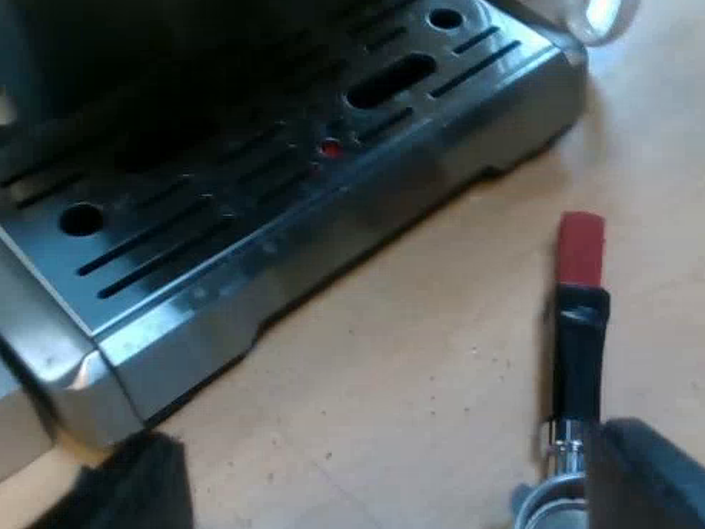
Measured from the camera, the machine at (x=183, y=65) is 0.439 m away.
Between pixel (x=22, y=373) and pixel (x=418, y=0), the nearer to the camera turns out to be pixel (x=22, y=373).
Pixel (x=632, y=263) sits 0.438 m from the camera.
